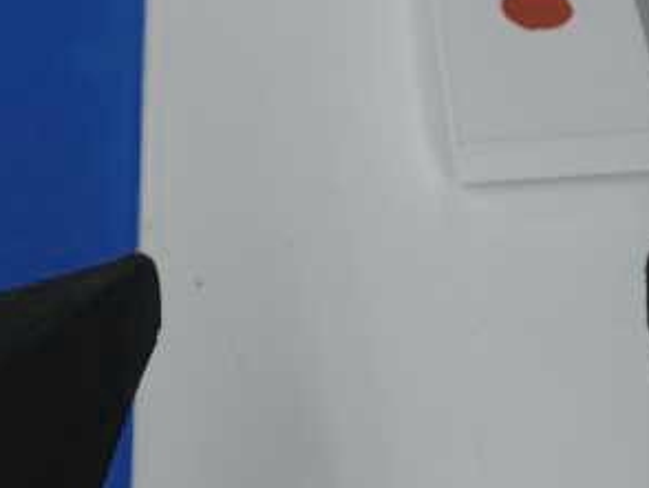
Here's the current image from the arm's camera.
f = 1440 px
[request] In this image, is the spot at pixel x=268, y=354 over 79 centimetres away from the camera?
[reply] no
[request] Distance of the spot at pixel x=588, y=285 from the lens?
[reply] approx. 36.7 centimetres
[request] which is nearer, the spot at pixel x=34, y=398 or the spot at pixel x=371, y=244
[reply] the spot at pixel x=34, y=398
